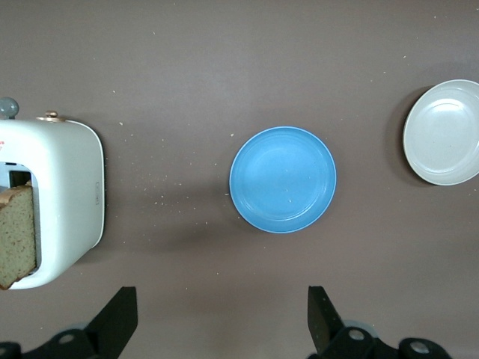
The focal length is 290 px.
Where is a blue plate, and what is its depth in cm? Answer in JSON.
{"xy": [284, 179], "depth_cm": 54.8}
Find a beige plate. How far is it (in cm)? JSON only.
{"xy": [445, 132], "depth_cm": 55.7}
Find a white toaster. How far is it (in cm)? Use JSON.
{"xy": [67, 187], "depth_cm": 38.6}
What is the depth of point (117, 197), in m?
0.530
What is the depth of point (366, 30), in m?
0.519
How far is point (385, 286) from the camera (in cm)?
61.5
